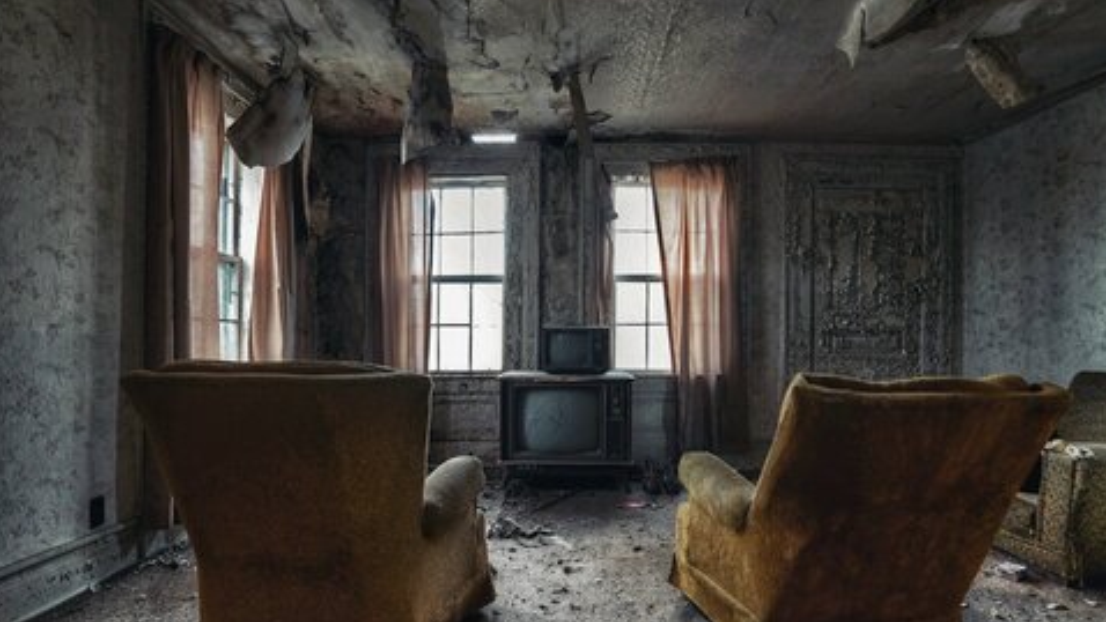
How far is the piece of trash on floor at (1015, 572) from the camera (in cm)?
260.5
